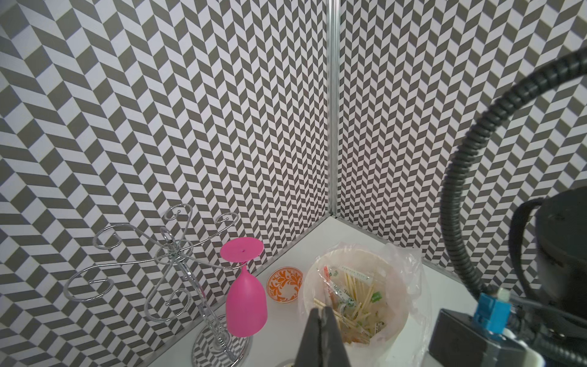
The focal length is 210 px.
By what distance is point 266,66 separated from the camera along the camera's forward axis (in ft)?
1.642

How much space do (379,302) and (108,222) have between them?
20.97 inches

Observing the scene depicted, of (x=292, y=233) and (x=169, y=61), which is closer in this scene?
(x=169, y=61)

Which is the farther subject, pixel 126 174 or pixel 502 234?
pixel 502 234

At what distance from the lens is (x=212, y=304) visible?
639mm

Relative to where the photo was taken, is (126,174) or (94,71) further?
(126,174)

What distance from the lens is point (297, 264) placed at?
725mm

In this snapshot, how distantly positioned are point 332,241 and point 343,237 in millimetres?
48

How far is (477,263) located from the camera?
622 millimetres

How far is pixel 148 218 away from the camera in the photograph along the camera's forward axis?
430 mm

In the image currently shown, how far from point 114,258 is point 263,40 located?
0.541 metres

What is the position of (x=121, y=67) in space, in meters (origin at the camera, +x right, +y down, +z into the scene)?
(-0.304, -0.194, 0.327)

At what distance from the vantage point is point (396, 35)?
1.692ft

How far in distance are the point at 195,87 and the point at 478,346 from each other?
1.701 ft

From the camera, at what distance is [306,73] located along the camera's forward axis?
1.949ft

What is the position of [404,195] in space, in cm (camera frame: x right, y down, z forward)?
(30.7, -0.8, 68.2)

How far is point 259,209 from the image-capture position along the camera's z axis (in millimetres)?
643
